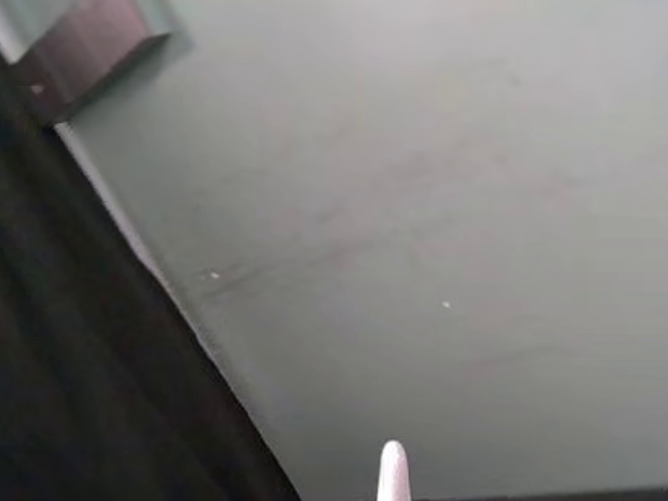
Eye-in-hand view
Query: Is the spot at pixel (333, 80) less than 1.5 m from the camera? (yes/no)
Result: yes
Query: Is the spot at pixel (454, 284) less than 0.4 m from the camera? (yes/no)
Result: no
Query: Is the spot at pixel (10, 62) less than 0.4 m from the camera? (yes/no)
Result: no
